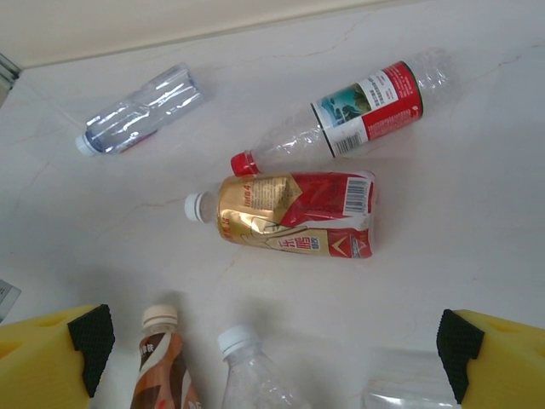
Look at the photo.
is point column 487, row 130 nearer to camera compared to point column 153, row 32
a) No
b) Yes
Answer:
b) Yes
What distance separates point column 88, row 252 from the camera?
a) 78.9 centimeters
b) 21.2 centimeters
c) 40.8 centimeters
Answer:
c) 40.8 centimeters
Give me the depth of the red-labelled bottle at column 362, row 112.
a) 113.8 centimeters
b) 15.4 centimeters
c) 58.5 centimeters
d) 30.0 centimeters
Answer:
d) 30.0 centimeters
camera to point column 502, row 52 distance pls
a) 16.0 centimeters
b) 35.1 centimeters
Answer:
b) 35.1 centimeters
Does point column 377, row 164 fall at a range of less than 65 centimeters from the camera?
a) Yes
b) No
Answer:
a) Yes
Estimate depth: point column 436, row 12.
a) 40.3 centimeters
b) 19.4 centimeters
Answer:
a) 40.3 centimeters
